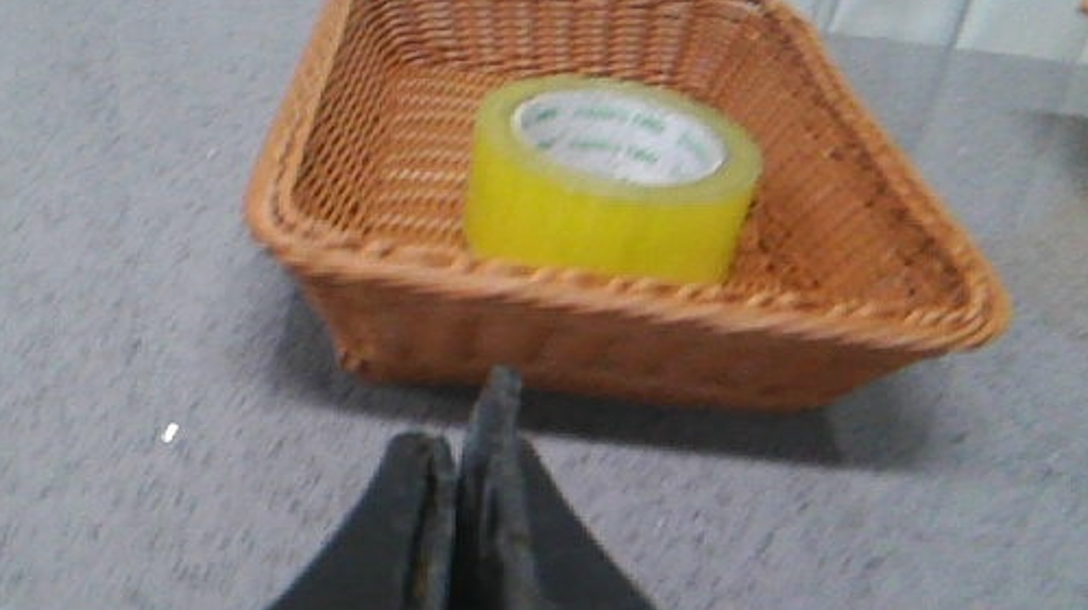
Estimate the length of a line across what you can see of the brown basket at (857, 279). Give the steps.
Actual size ≈ 24.4 cm
Edge pixels: (264, 153), (942, 208)
Size in pixels = √((942 - 264)² + (208 - 153)²) = 680 px
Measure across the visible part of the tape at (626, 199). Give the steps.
Actual size ≈ 10.3 cm
Edge pixels: (473, 160), (752, 192)
Size in pixels = √((752 - 473)² + (192 - 160)²) = 281 px
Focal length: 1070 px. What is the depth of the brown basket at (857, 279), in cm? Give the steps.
Depth = focal length · actual size / size in pixels = 1070 · 24.4 / 680 = 38.4 cm
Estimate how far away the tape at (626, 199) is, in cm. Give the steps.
Depth = focal length · actual size / size in pixels = 1070 · 10.3 / 281 = 39.2 cm
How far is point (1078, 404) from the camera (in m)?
0.41
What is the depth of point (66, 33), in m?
0.60
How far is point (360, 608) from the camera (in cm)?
8.0
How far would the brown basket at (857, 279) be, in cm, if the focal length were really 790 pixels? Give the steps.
Depth = focal length · actual size / size in pixels = 790 · 24.4 / 680 = 28.3 cm
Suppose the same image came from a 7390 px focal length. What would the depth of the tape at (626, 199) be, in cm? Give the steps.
Depth = focal length · actual size / size in pixels = 7390 · 10.3 / 281 = 270.9 cm
